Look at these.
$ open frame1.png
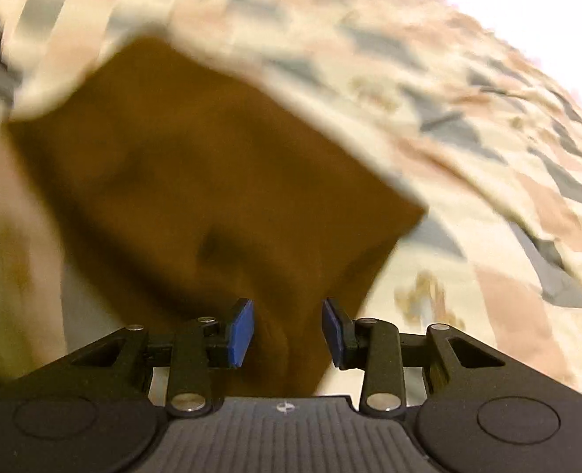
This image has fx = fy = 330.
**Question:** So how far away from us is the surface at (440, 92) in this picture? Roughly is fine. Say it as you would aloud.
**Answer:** Fifty-two centimetres

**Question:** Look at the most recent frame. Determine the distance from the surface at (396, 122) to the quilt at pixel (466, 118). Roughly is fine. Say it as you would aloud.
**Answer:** Eighteen centimetres

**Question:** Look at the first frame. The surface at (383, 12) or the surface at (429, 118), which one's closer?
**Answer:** The surface at (429, 118)

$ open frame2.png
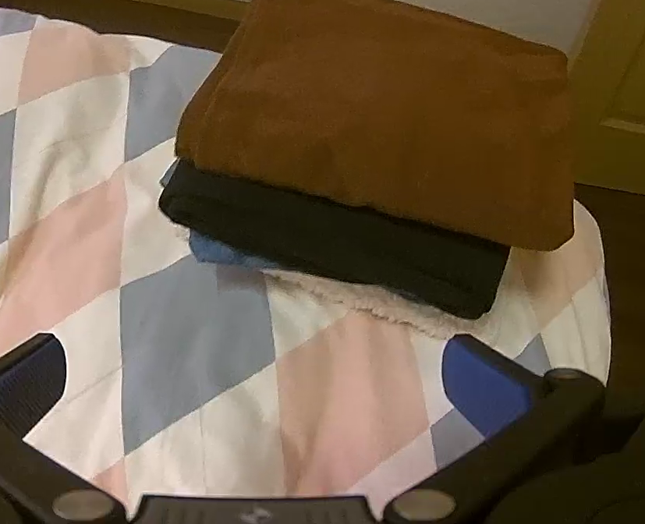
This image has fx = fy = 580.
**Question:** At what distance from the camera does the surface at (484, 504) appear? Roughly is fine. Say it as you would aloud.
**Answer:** Seven centimetres

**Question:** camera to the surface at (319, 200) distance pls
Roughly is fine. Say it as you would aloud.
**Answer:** Thirty-seven centimetres

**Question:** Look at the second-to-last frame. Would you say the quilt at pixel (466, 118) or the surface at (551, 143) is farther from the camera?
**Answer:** The surface at (551, 143)

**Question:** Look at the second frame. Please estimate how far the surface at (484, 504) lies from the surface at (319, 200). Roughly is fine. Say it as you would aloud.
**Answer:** Thirty-one centimetres

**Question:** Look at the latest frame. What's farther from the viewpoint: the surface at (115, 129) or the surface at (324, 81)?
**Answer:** The surface at (115, 129)

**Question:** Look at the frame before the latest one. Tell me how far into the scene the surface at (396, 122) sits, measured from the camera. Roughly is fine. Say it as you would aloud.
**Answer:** Forty-three centimetres

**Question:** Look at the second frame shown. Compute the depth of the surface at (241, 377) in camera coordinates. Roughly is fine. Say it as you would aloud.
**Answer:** Forty-three centimetres

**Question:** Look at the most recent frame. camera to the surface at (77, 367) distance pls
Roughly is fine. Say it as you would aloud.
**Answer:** Forty-one centimetres

